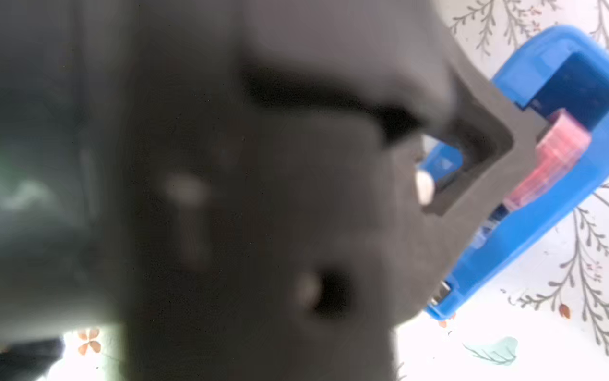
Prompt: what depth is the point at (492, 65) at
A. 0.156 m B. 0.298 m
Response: A

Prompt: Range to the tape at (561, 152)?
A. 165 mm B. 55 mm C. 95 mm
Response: C

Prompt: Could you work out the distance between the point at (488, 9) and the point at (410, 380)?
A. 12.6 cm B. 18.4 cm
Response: B

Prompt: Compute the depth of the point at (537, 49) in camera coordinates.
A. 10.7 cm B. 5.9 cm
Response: A

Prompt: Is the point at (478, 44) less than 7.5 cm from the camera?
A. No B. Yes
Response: A

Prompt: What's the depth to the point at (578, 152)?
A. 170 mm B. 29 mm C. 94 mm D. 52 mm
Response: C

